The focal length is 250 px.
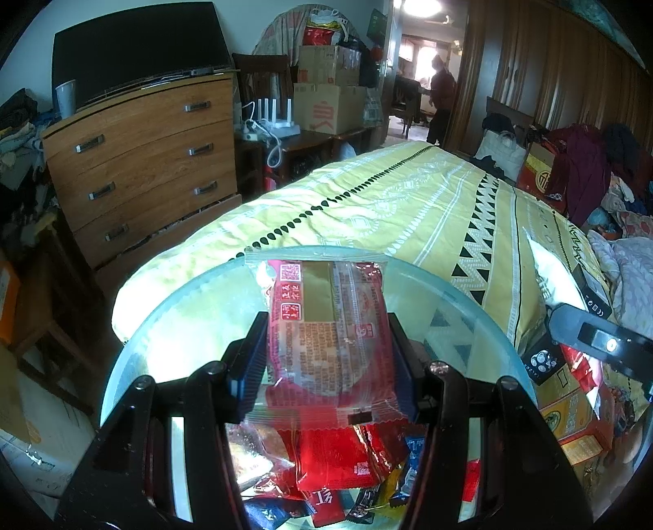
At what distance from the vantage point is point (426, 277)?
230mm

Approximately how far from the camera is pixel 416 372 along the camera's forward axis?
0.070m

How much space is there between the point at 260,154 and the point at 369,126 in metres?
0.976

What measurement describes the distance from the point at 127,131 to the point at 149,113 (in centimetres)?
9.6

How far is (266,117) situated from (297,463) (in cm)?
139.7

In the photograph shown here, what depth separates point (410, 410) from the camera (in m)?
0.065

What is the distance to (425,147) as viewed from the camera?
1031 mm

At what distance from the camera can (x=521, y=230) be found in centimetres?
61.5

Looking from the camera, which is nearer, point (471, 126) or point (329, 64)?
point (329, 64)

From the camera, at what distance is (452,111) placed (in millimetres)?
1566

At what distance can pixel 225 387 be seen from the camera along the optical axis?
2.68 inches

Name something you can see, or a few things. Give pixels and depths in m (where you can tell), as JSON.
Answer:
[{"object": "black remote-like panel", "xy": [540, 363]}, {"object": "red-and-clear cracker packet", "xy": [326, 330]}, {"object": "dark television", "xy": [134, 53]}, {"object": "person", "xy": [442, 102]}, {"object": "yellow patterned cover", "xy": [407, 204], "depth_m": 0.580}, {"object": "grey cup", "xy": [65, 98]}]

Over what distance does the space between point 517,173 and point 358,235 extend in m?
1.596

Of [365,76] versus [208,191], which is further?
[365,76]

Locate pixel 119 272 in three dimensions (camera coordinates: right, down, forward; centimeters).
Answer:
(-79.2, 5.3, 73.6)

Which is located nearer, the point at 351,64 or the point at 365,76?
the point at 351,64

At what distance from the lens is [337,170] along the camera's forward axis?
0.660 meters

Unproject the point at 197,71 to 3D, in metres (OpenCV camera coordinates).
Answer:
(-0.473, -0.708, 0.654)
